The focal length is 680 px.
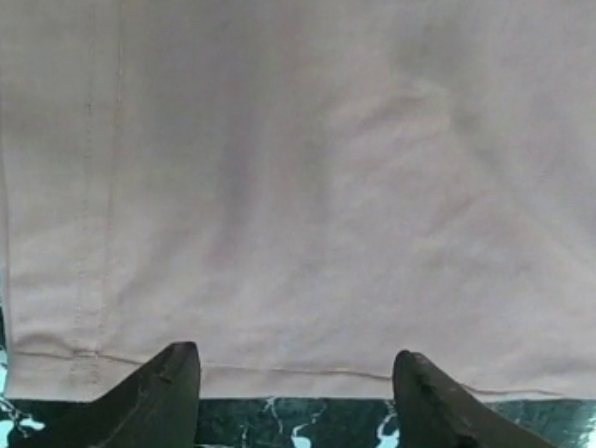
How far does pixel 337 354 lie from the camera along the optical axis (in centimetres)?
21.8

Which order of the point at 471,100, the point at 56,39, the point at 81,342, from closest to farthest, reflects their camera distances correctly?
the point at 56,39
the point at 471,100
the point at 81,342

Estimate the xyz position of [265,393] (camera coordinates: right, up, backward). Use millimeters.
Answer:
(-11, -56, -222)

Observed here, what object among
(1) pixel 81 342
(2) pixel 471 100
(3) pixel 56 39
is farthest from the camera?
(1) pixel 81 342

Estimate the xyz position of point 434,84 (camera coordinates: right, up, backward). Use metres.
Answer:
(0.035, 0.035, -0.175)

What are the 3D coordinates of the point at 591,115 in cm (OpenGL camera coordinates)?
(7.8, 2.9, -18.2)

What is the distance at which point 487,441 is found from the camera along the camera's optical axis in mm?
91

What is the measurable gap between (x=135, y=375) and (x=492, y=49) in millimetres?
116

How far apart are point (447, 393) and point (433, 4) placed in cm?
9.4

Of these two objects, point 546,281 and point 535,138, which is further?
point 546,281

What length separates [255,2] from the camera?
158 mm

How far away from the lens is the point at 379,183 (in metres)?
0.188

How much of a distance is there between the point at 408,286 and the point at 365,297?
1.4 cm

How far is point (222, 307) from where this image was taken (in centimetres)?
20.3

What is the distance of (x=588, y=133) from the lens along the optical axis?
185 millimetres

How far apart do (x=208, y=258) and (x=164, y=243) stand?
0.52 inches

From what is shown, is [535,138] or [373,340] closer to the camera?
[535,138]

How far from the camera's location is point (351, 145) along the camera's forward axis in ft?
0.594

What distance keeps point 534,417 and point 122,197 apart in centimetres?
17.6

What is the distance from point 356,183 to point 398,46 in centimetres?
3.8

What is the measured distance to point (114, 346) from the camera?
0.205 m

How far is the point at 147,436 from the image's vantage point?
0.100m

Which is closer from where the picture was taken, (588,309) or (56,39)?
(56,39)
